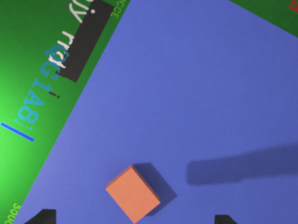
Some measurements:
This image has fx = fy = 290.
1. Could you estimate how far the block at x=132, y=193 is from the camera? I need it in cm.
about 22.0 cm
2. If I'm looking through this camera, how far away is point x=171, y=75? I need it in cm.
about 23.8 cm
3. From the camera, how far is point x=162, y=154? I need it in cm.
about 23.7 cm
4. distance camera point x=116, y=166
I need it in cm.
about 23.6 cm
